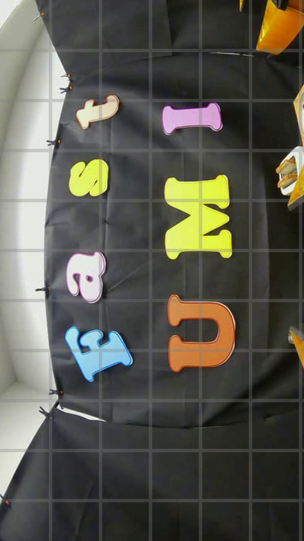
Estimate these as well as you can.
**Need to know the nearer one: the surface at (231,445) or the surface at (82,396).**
surface at (231,445)

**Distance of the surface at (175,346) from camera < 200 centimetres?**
yes

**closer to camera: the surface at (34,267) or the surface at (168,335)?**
surface at (168,335)

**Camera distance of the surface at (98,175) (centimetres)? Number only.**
102.3

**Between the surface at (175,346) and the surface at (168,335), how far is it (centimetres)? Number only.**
5.6

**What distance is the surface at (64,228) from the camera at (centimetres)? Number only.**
109.1

